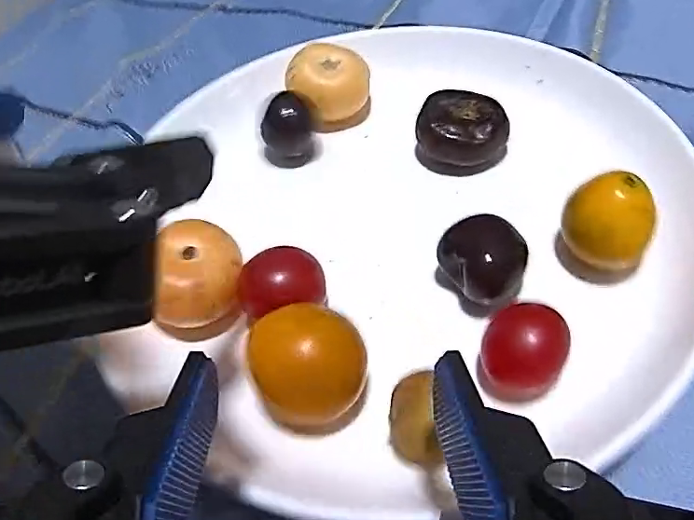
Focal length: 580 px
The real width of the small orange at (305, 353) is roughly 3.6 cm.
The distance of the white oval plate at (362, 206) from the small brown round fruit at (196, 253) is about 8.2 cm.
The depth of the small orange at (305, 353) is 16.8 cm.
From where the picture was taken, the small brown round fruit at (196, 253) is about 20.8 cm away.
